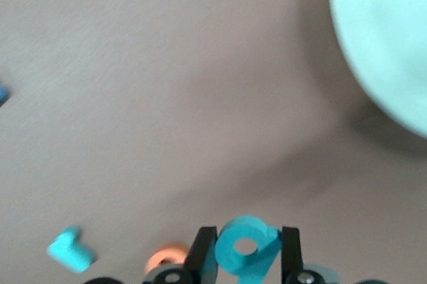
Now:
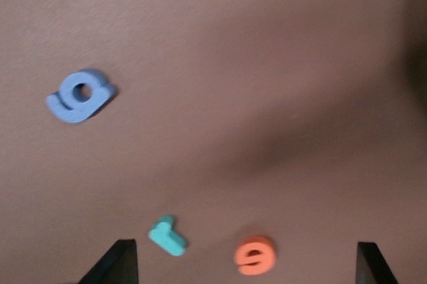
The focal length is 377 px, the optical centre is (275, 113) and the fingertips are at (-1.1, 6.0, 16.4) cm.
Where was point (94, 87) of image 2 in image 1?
out of view
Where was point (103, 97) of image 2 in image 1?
out of view
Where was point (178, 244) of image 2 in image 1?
[83, 256]
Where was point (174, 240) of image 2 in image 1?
[77, 252]
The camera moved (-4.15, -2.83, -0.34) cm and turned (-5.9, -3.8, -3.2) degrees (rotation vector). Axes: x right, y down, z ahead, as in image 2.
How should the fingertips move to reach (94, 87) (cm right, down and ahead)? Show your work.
Same point in image 1: out of view, so can't triangulate
Estimated depth: about 20.9 cm
Right of the camera = (x - centre x) * depth / focal length = (94 - 275) * 20.9 / 377 = -10.0 cm
Down from the camera = (y - centre y) * depth / focal length = (87 - 113) * 20.9 / 377 = -1.4 cm
From the fingertips = (right, down, depth) - fingertips = (-10.0, -1.4, 20.9) - (-1.1, 6.0, 16.4) = (-8.9, -7.4, 4.5) cm
Would closing now pinch that exact spot? no
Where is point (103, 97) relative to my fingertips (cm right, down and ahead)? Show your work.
Same point in image 1: out of view, so can't triangulate
Estimated depth: about 21.1 cm
Right of the camera = (x - centre x) * depth / focal length = (103 - 275) * 21.1 / 377 = -9.6 cm
Down from the camera = (y - centre y) * depth / focal length = (97 - 113) * 21.1 / 377 = -0.9 cm
From the fingertips = (right, down, depth) - fingertips = (-9.6, -0.9, 21.1) - (-1.1, 6.0, 16.4) = (-8.5, -6.9, 4.7) cm
Would closing now pinch that exact spot? no
